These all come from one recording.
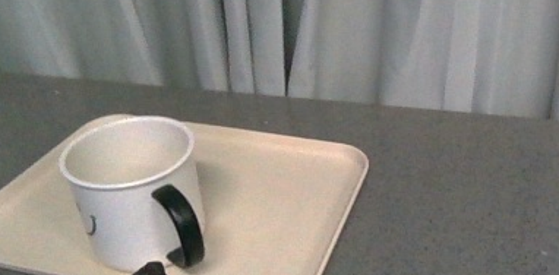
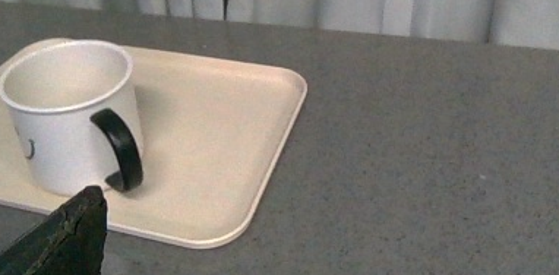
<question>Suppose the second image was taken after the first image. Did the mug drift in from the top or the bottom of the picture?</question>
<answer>The bottom.</answer>
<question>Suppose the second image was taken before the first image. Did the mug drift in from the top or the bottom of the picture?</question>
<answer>The top.</answer>
